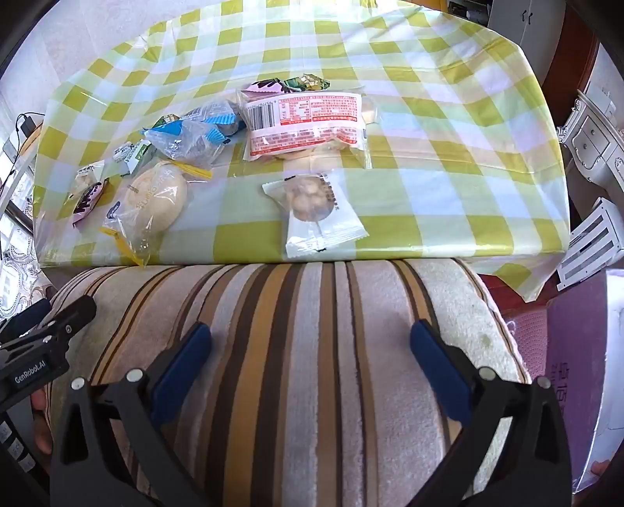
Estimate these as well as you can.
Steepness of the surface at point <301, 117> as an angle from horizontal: 41°
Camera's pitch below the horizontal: 65°
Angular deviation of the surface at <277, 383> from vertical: 63°
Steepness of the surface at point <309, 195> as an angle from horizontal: 13°
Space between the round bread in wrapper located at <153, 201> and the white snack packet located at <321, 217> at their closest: 67 millimeters
